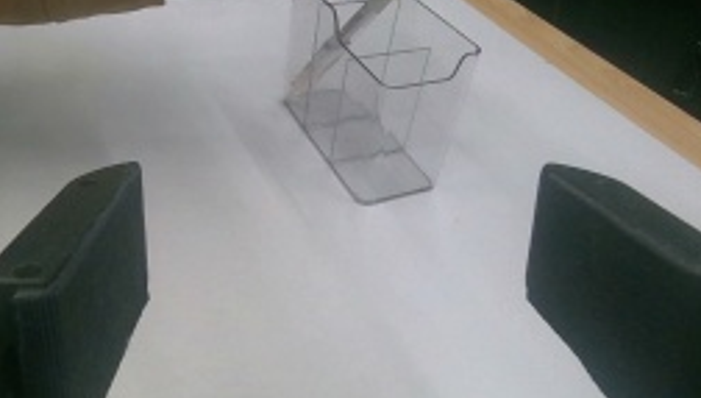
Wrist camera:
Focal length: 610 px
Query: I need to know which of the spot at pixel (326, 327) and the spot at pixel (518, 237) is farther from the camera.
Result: the spot at pixel (518, 237)
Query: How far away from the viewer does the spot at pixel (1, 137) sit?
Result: 36.3 centimetres
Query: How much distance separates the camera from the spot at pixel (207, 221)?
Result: 34.6 centimetres
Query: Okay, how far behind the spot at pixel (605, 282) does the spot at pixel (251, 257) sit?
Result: 24.5 centimetres
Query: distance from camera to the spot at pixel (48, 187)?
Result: 33.9 centimetres
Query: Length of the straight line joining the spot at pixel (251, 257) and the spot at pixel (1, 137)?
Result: 18.8 centimetres
